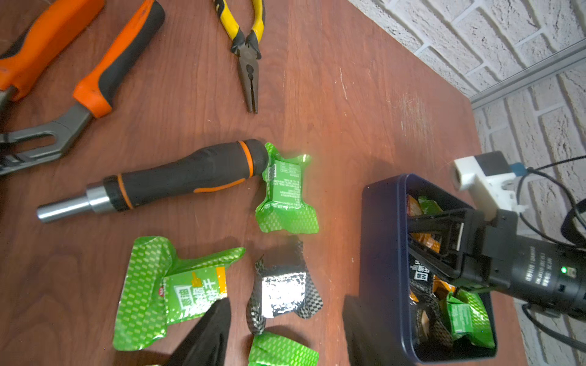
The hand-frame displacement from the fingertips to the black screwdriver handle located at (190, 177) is 7 cm left, 3 cm up and 8 cm forward.
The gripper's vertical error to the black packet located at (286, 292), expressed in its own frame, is 7 cm down.
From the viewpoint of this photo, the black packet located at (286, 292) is 18 cm away.
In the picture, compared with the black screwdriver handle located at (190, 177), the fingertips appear lower.
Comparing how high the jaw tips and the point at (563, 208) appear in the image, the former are lower.
